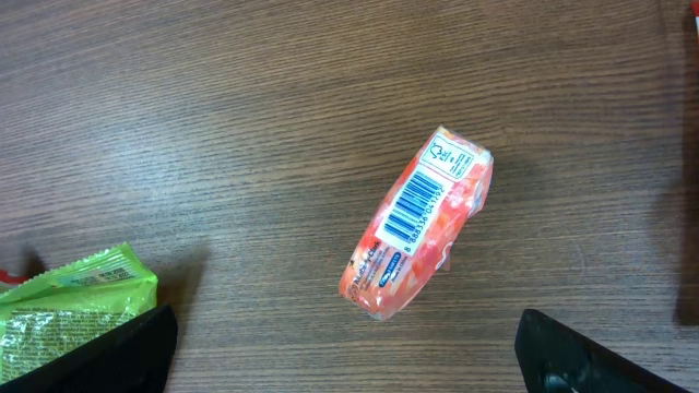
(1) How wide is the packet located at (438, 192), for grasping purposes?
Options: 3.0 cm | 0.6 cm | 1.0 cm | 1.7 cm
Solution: 3.0 cm
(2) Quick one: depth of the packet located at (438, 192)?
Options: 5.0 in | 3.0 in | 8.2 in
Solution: 5.0 in
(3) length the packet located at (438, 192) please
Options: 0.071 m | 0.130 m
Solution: 0.071 m
